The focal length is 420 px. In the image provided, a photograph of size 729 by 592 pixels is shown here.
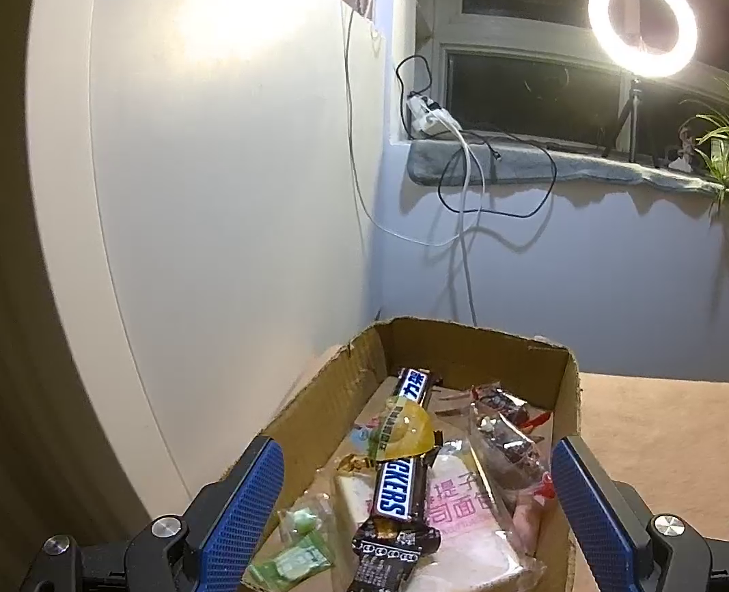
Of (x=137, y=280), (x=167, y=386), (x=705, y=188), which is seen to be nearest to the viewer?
(x=137, y=280)

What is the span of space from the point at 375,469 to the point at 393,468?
0.027m

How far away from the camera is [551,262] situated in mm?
705

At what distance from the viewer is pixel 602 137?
1.226 m

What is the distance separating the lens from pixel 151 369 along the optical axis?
0.638 ft

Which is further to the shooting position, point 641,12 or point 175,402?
point 641,12

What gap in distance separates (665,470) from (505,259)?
0.531m

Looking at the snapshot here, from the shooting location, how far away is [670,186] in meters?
0.581

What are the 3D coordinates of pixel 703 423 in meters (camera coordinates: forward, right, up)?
(0.276, 0.309, -0.114)

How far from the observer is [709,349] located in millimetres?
654

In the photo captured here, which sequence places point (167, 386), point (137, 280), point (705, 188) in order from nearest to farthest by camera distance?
point (137, 280)
point (167, 386)
point (705, 188)

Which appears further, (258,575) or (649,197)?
(649,197)

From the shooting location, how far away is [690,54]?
22.97 inches

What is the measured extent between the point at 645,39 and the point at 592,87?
60.2cm

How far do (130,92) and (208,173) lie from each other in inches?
3.29

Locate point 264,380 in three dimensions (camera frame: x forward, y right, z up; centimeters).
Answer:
(34.3, -8.6, -7.1)

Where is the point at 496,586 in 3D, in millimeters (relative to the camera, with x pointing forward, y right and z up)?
(147, 56, -131)

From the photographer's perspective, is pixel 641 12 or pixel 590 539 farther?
pixel 641 12

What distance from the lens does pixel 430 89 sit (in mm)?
1301

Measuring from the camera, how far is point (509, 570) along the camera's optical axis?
151 mm

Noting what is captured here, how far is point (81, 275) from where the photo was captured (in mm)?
139

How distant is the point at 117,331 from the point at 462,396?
10.63 inches

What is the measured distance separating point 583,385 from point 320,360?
0.268m
